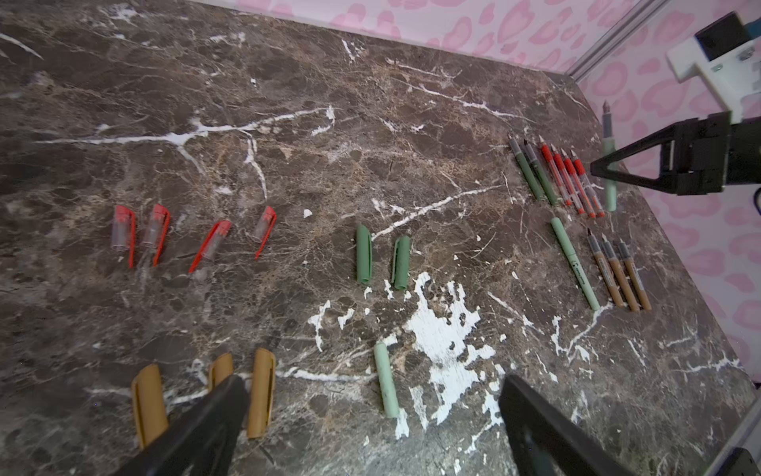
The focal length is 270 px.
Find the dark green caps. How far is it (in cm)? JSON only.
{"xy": [364, 255], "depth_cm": 28.2}
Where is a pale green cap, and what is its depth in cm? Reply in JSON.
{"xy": [387, 379], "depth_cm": 24.3}
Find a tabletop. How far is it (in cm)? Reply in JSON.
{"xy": [288, 103], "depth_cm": 33.2}
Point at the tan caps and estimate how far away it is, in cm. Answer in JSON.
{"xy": [264, 392], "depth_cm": 21.1}
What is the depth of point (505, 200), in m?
0.412
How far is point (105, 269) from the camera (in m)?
0.211
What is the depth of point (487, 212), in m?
0.389
